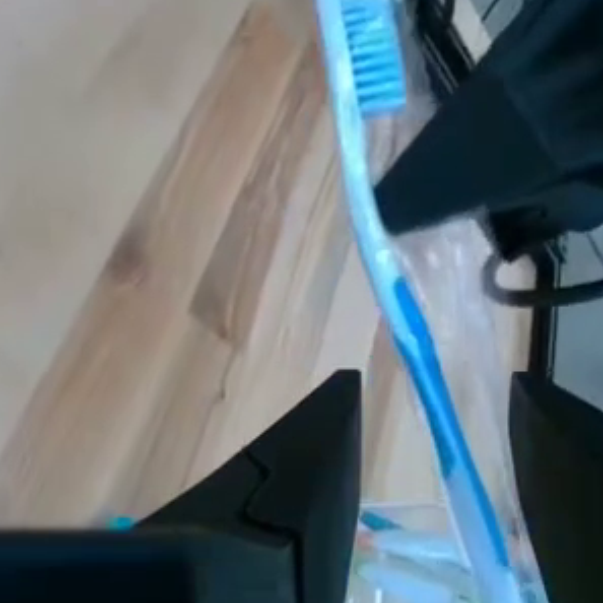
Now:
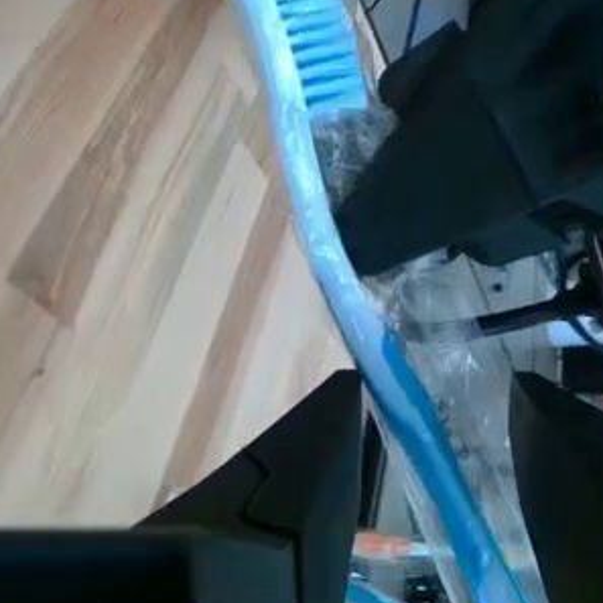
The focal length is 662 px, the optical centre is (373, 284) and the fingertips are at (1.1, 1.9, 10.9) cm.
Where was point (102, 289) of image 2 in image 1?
[268, 315]
